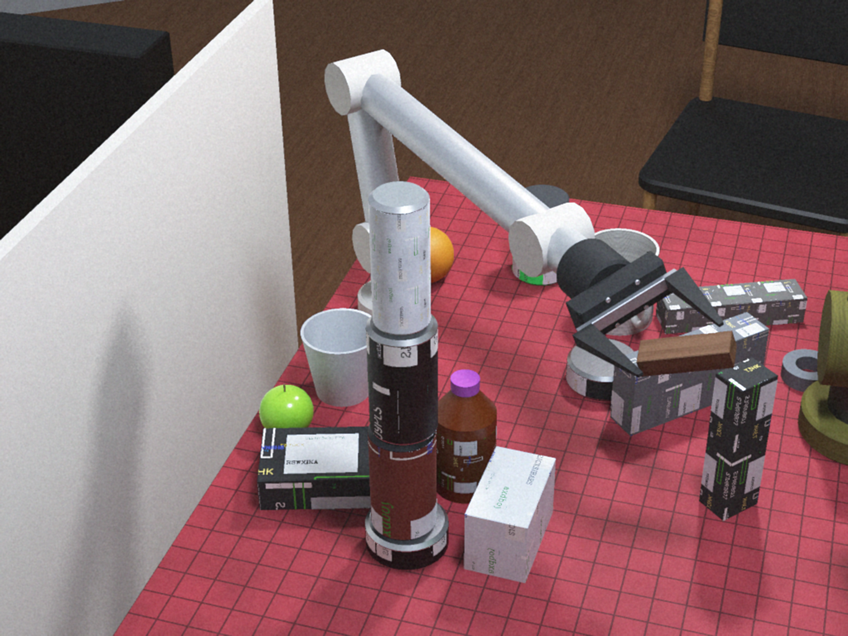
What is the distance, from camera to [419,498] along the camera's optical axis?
137.4cm

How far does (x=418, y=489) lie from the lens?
136.7cm

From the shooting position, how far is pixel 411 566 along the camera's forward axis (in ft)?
4.63

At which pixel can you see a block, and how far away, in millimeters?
(686, 354), 1264 millimeters

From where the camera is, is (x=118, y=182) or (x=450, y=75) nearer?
(x=118, y=182)

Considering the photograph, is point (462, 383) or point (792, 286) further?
point (792, 286)

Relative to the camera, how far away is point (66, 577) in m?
1.69

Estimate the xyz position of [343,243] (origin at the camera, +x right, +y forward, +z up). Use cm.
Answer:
(-19.6, 342.5, 18.2)

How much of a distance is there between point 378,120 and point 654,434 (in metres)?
0.48

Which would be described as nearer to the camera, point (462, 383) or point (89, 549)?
point (462, 383)

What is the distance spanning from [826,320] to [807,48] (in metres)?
1.48

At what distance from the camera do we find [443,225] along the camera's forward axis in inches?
77.91

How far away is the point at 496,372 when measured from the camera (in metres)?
1.69

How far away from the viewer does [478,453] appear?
57.66 inches

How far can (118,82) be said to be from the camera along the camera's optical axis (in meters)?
2.61

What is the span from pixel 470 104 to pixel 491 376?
2457mm

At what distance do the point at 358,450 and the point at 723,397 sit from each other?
1.272ft

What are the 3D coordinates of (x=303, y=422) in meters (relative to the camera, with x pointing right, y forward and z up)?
(-0.134, 1.571, -0.117)
